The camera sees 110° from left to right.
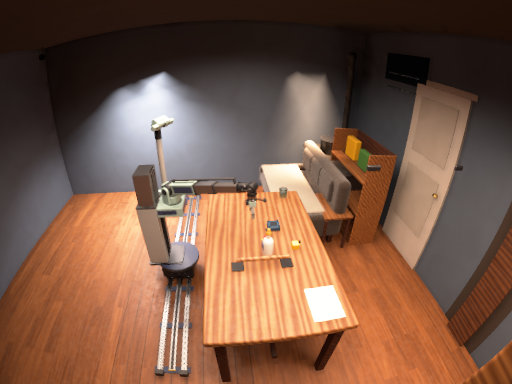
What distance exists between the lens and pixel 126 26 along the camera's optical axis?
2704 millimetres

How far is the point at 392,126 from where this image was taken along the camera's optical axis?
3.069 metres

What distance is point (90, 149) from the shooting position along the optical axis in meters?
3.699

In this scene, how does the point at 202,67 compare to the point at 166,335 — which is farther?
the point at 202,67

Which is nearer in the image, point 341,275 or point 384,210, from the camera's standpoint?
point 341,275

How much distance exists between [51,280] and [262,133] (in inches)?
139.45

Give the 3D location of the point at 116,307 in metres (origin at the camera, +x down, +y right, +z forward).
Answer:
(1.137, -1.373, 2.197)

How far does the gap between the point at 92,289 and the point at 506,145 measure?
161.42 inches

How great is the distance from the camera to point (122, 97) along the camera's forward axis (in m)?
3.399

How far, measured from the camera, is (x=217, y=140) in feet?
12.929

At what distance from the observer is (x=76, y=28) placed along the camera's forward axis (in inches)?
80.26

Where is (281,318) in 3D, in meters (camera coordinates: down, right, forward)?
(0.726, 0.146, 1.404)

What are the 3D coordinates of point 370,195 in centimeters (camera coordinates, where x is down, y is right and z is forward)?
(3.9, 127.3, 277.0)

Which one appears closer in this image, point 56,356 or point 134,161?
point 56,356

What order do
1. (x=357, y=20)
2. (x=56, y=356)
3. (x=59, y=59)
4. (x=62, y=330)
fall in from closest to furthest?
(x=56, y=356)
(x=62, y=330)
(x=357, y=20)
(x=59, y=59)

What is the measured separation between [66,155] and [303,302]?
4.303 meters

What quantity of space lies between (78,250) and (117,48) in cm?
281.0

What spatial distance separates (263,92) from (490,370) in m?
3.822

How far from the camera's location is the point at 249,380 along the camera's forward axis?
169.4 cm

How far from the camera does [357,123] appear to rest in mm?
4015

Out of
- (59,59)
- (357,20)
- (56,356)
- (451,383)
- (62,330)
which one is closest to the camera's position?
(451,383)

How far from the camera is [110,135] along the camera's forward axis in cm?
364.8

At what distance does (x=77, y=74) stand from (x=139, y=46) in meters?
1.084
